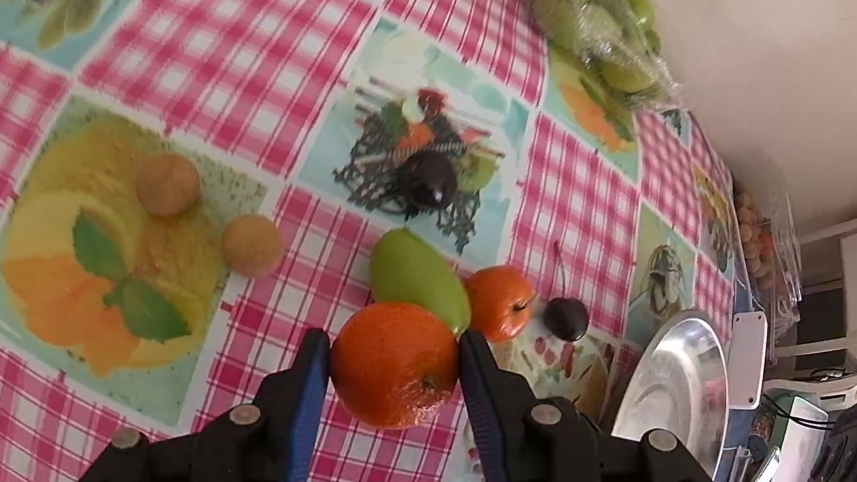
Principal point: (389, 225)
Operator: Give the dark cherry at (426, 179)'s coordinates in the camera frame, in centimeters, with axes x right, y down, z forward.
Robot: (1.7, -2.7, 18.4)
